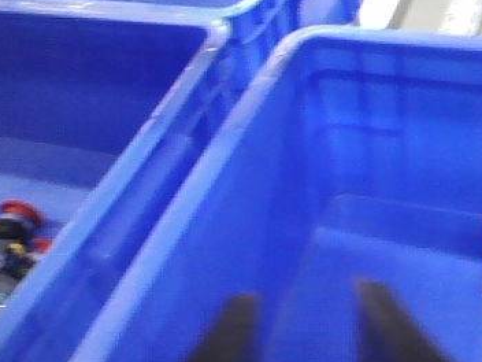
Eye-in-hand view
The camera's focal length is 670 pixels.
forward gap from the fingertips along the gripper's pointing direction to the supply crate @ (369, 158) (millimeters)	401
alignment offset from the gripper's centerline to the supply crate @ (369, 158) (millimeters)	54 right, then 120 down
